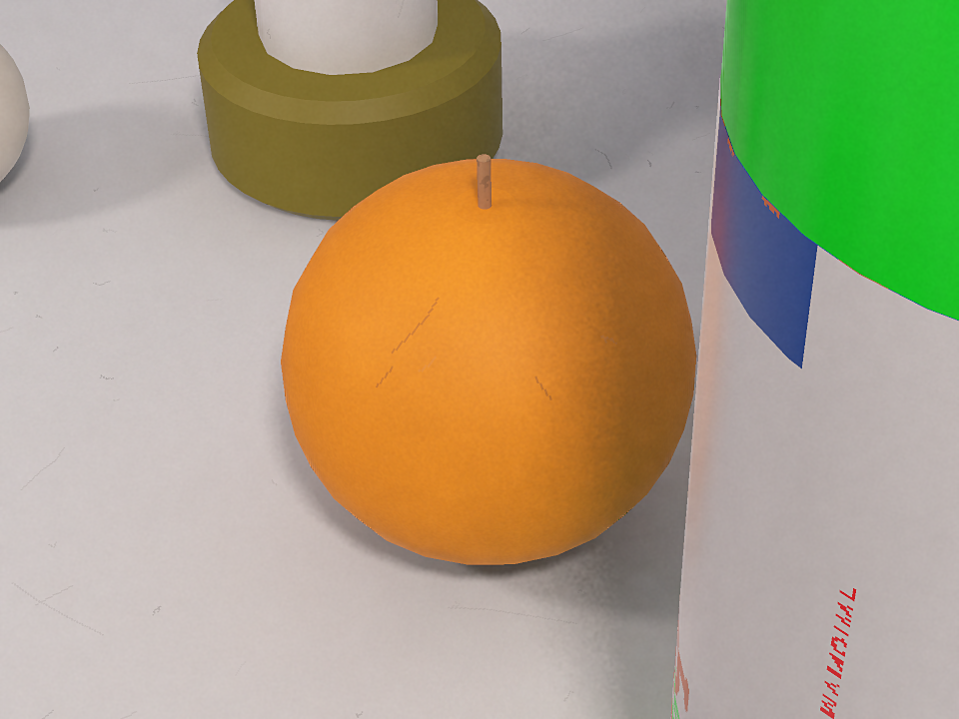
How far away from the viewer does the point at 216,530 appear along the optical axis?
1.172 ft

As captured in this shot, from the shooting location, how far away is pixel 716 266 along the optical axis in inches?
7.69

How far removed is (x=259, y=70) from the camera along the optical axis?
429mm

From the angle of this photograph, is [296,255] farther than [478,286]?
Yes

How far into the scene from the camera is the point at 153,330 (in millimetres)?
408

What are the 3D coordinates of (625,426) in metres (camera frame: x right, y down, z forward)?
(0.026, 0.012, 0.310)

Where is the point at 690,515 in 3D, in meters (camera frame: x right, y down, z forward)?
(0.027, 0.020, 0.225)

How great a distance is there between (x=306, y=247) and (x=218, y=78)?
47mm

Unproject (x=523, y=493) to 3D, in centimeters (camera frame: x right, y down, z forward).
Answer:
(0.8, 2.4, 30.8)

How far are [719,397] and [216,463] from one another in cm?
19.2

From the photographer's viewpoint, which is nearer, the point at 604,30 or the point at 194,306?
the point at 194,306

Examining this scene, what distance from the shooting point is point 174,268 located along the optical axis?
1.397 feet

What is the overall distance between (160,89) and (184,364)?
122 mm

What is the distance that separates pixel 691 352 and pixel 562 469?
39 mm

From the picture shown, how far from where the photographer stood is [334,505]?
14.25 inches

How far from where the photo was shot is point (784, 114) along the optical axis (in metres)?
0.17

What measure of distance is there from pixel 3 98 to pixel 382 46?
94 mm

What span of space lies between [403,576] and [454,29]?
15.9cm

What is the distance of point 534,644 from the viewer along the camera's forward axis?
1.090ft

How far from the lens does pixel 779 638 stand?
8.02 inches

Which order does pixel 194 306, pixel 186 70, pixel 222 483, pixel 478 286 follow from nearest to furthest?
pixel 478 286 → pixel 222 483 → pixel 194 306 → pixel 186 70

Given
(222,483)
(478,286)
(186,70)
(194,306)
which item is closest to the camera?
(478,286)
